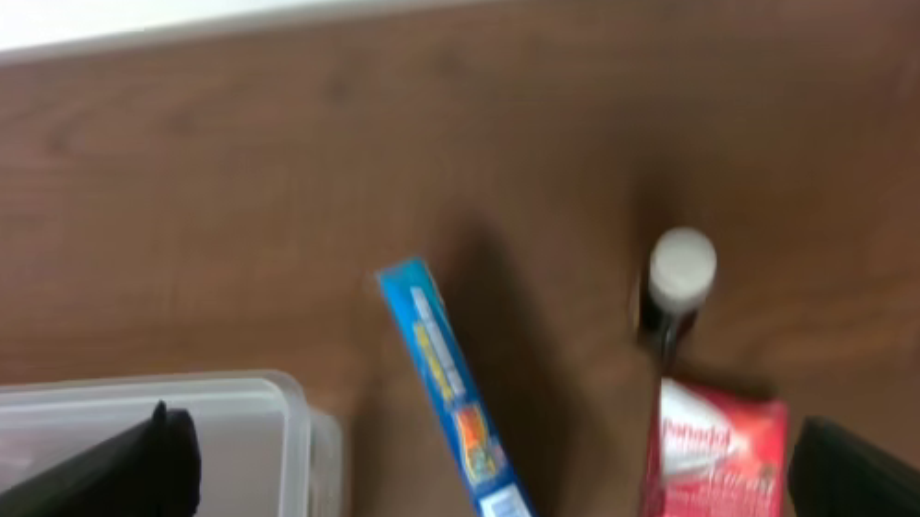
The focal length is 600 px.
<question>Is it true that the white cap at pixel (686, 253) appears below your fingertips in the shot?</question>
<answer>No.</answer>
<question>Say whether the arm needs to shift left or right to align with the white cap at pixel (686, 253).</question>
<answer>Right, that's it.</answer>
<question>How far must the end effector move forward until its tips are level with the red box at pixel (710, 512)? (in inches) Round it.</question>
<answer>Around 6 inches forward.</answer>
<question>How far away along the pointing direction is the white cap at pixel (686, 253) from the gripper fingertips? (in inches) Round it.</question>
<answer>That'd be 7 inches.</answer>
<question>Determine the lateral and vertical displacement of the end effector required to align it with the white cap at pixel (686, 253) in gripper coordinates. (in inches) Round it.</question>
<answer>Move the gripper 4 inches to the right and 2 inches down.</answer>
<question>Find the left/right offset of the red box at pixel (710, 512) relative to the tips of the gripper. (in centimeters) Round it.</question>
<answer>It comes to 11 centimeters to the right.</answer>
